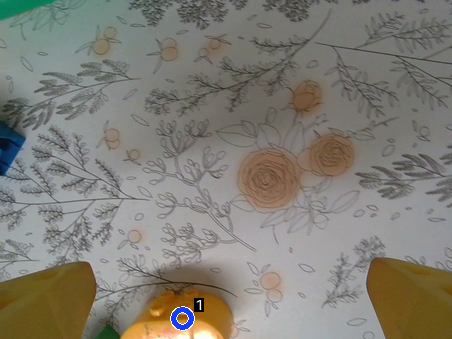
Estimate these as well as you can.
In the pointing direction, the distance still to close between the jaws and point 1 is 33 millimetres.
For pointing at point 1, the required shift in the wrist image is down.
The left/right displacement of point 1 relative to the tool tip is 26 millimetres to the left.
